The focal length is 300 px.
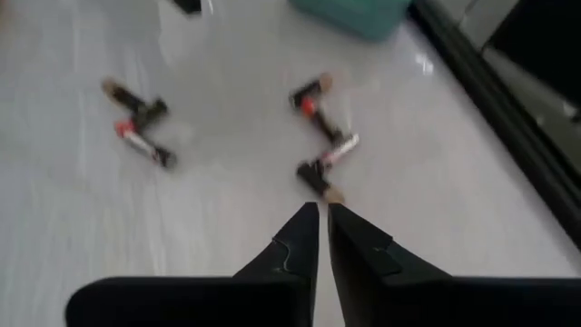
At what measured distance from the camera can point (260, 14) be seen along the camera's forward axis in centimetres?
35.1

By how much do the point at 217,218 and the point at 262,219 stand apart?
0.037 metres

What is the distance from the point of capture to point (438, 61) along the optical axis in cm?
32.9

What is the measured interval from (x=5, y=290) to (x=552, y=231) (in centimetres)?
43.4

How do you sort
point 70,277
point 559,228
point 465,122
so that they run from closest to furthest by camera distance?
point 70,277 < point 559,228 < point 465,122

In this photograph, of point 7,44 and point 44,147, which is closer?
point 44,147

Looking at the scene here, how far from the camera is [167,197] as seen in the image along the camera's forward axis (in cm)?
24.9

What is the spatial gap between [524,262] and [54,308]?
362mm

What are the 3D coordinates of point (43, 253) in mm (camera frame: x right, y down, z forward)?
(-194, 68, 226)

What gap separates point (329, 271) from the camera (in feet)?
0.755

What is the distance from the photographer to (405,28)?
13.82 inches

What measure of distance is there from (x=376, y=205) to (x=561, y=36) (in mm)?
1207

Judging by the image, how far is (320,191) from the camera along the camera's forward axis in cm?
24.5

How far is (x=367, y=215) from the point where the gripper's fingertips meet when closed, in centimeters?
15.2

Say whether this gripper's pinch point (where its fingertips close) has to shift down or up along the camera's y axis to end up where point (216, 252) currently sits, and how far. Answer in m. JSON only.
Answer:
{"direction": "down", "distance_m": 0.050}

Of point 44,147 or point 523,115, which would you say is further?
point 523,115

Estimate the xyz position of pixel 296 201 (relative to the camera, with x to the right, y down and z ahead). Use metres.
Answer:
(0.003, 0.031, 0.252)

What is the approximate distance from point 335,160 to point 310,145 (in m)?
0.029

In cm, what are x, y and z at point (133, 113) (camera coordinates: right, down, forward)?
(-15.0, -4.8, 27.6)

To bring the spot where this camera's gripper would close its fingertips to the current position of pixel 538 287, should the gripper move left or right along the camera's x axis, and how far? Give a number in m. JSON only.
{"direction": "right", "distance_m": 0.019}

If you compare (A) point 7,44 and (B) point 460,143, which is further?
(A) point 7,44

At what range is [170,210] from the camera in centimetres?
24.5

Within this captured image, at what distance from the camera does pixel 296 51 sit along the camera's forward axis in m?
0.328

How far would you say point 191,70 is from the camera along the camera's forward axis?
31.0 centimetres

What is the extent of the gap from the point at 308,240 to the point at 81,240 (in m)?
0.236

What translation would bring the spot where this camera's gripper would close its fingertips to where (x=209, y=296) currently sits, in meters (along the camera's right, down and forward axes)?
(-0.021, -0.003, -0.074)

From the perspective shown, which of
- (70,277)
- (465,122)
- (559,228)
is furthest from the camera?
(465,122)
